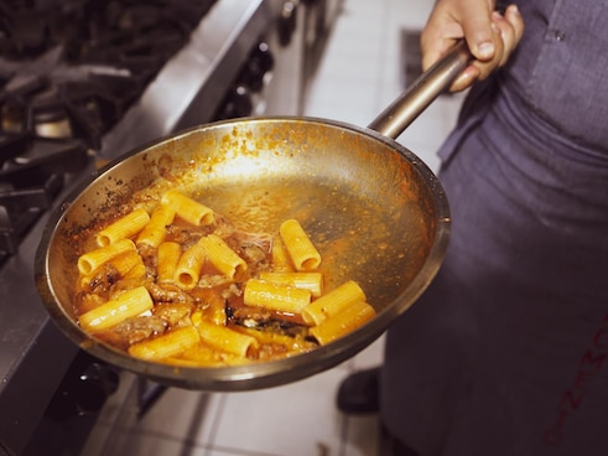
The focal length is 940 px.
### Does the pan handle at [421, 92] fit in 4.2 centimeters of space side to side? Format: JSON
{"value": true}

### Tell me: the black shoe or the frying pan at [269, 190], which is nearer the camera? Format: JSON
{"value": "frying pan"}

